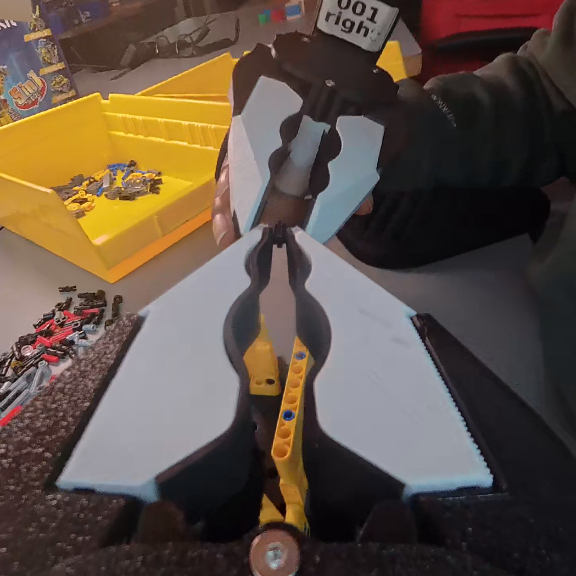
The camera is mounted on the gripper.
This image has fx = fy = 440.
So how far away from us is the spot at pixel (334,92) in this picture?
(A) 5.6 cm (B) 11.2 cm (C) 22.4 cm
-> C
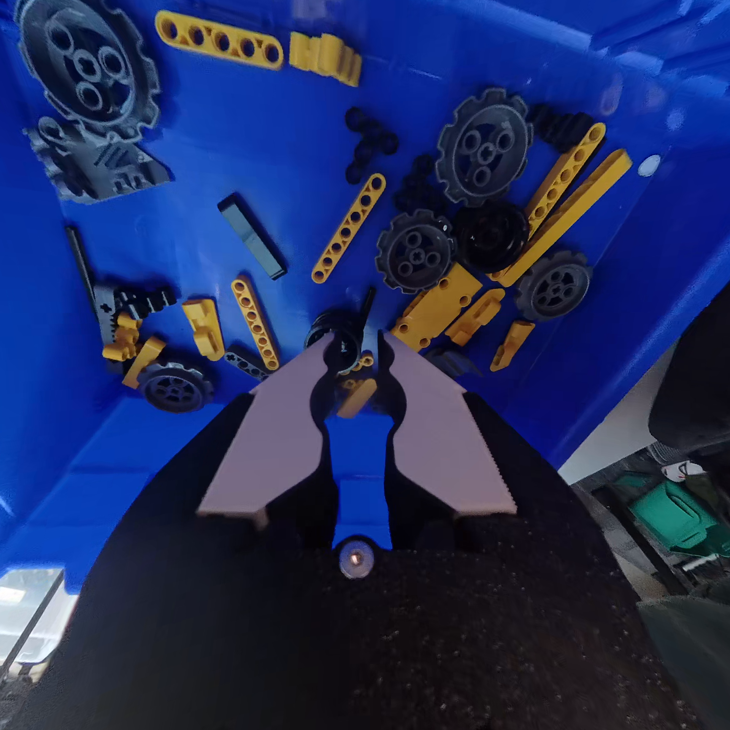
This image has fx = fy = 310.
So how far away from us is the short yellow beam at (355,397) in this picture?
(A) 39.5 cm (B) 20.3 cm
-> B
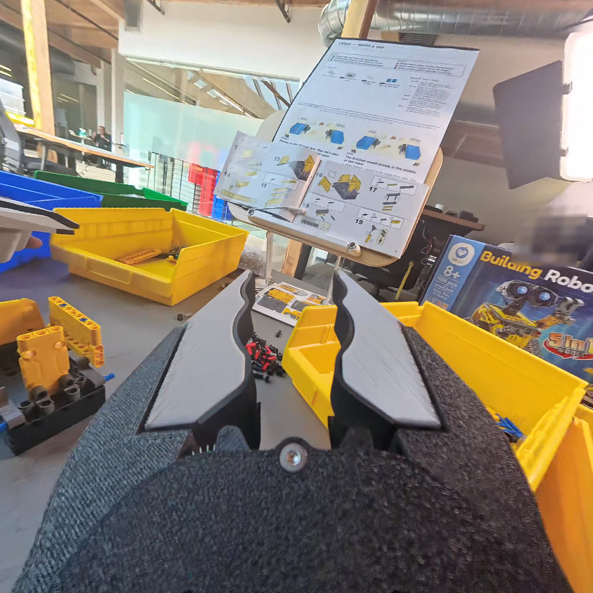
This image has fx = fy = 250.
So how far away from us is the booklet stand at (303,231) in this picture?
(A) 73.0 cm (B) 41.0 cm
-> B
